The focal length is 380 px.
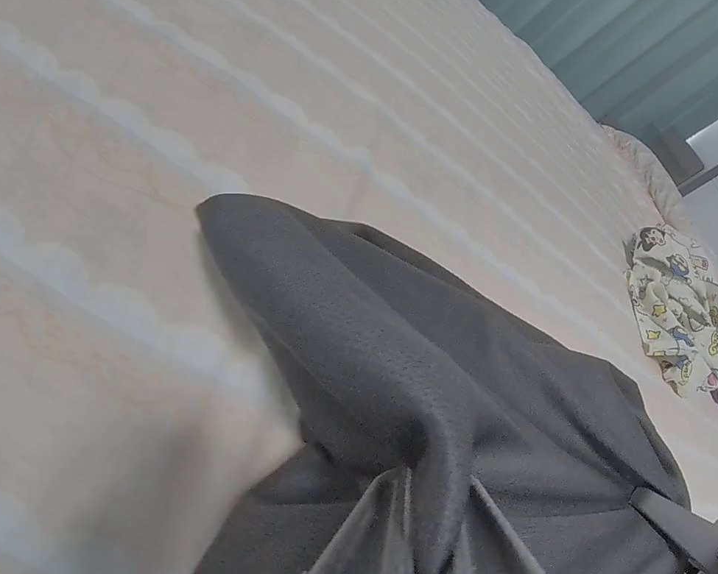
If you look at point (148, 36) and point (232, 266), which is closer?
point (232, 266)

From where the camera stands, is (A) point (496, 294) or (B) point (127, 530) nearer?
(B) point (127, 530)

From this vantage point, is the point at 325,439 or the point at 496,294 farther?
the point at 496,294

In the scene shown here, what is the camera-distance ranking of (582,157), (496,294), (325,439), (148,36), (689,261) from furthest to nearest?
1. (582,157)
2. (689,261)
3. (496,294)
4. (148,36)
5. (325,439)

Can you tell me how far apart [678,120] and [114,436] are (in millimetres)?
2142

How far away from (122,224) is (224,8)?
0.644 ft

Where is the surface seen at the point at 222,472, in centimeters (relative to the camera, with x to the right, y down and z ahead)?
(-4.6, 6.0, 11.8)

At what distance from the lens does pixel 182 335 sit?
13.3 centimetres

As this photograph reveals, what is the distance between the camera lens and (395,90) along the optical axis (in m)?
0.311

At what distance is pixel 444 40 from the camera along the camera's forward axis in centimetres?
48.1

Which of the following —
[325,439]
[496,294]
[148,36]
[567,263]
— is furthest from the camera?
[567,263]

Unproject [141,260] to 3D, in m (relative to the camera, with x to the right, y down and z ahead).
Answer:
(-0.081, -0.009, 0.135)

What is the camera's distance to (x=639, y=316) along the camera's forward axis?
0.418 metres

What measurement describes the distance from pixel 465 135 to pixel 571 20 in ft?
4.515

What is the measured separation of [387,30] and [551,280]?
320 millimetres

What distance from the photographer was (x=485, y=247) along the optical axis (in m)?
0.272

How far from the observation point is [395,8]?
0.434 meters

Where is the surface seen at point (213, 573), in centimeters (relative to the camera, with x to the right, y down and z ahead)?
(-4.6, 8.4, 9.6)

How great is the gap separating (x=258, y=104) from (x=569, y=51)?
160.8 cm

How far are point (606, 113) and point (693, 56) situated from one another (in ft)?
1.563

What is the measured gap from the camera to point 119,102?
6.13 inches

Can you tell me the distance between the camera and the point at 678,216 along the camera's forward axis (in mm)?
842

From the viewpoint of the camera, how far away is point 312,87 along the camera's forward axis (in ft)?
0.797
